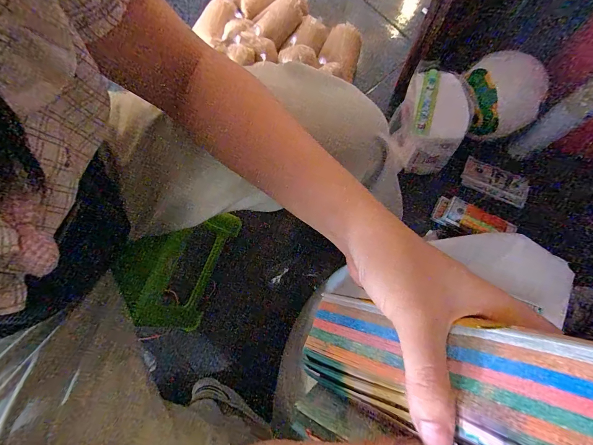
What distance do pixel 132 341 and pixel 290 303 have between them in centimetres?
19.0

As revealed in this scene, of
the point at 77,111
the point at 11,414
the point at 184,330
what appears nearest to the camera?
the point at 77,111

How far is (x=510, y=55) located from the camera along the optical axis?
2.085 feet

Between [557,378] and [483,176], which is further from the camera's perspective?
[483,176]

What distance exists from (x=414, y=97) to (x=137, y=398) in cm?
69.4

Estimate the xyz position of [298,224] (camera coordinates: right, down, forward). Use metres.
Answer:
(0.002, 0.003, 0.397)

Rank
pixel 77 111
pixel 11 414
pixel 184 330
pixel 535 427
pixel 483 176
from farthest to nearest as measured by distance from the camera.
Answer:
pixel 483 176 → pixel 184 330 → pixel 11 414 → pixel 77 111 → pixel 535 427

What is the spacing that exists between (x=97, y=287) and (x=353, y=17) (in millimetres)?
1083

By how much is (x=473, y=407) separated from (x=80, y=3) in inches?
11.00

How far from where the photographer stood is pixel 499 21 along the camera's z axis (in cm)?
66.5

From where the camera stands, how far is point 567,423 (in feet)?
0.36

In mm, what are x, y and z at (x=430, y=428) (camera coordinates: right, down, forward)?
(60, 93, 134)

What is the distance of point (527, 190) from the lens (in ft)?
2.35

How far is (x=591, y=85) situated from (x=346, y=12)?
75.0cm

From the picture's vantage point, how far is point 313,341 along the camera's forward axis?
19.9 cm

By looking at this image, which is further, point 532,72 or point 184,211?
point 532,72

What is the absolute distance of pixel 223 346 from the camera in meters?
0.37

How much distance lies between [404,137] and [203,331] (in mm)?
537

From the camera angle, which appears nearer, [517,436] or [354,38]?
[517,436]

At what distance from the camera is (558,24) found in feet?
1.94

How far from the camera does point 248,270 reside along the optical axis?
0.40 meters

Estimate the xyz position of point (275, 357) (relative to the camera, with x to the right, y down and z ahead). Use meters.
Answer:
(-0.026, 0.167, 0.371)

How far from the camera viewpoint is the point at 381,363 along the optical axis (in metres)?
0.16
